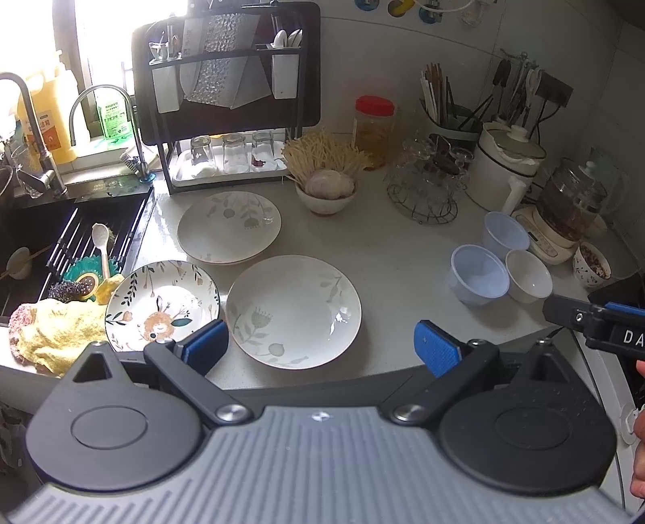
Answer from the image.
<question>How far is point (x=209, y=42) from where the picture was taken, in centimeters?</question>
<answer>Approximately 40.2 centimetres.</answer>
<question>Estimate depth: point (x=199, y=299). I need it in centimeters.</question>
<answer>Approximately 43.1 centimetres.</answer>
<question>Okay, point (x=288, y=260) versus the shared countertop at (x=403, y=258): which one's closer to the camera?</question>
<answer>That would be point (x=288, y=260).</answer>
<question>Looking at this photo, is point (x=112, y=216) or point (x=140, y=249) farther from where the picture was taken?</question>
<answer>Farther: point (x=112, y=216)</answer>
